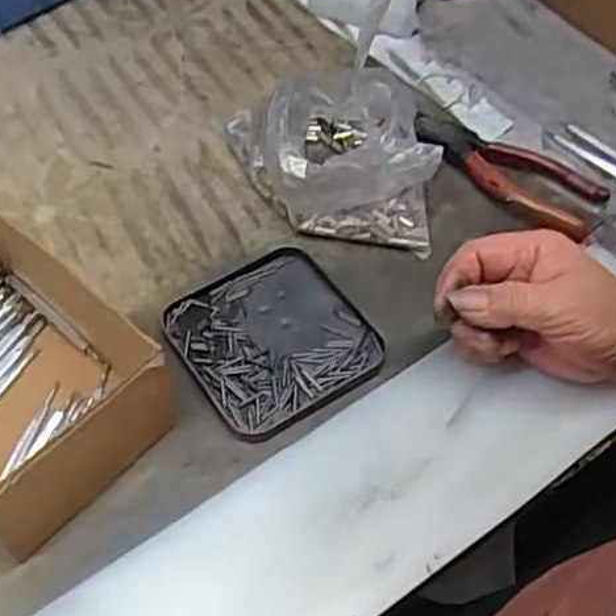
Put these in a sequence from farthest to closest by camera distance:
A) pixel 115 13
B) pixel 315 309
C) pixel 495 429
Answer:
1. pixel 115 13
2. pixel 315 309
3. pixel 495 429

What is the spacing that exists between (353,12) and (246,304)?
26.0 centimetres

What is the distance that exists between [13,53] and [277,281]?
270 mm

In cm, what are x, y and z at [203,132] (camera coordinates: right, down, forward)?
(-7.3, -12.0, 54.7)

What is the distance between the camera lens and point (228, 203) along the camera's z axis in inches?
19.66

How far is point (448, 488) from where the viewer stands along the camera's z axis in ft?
1.28

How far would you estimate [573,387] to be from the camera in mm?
421

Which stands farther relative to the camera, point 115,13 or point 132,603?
point 115,13

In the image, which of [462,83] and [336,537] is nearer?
[336,537]

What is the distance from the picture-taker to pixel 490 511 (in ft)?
1.27

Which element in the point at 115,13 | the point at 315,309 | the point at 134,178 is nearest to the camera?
the point at 315,309

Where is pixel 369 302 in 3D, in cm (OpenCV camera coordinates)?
(3.6, -0.3, 47.5)

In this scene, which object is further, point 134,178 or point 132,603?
point 134,178

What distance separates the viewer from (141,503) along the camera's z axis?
1.260 feet

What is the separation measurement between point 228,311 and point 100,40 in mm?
260

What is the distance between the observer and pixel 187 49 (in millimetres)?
580

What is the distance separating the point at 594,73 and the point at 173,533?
0.43 meters

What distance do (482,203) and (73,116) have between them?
0.918 feet

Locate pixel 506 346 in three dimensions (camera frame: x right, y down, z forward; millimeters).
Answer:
(100, 20, 403)

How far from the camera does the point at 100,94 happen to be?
0.55 m

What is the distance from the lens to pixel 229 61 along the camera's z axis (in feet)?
1.90

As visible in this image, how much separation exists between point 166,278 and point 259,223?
69mm

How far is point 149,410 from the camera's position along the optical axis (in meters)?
0.38
